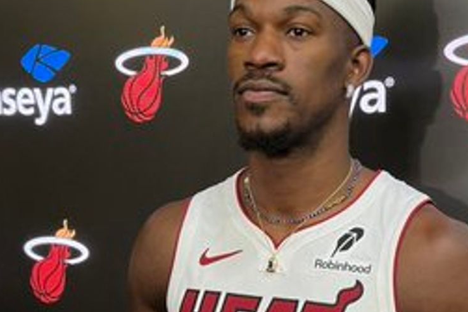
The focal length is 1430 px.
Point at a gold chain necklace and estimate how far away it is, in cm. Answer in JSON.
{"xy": [314, 212], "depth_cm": 190.7}
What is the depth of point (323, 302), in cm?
184.7
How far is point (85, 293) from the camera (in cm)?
246.8
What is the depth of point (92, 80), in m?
2.392
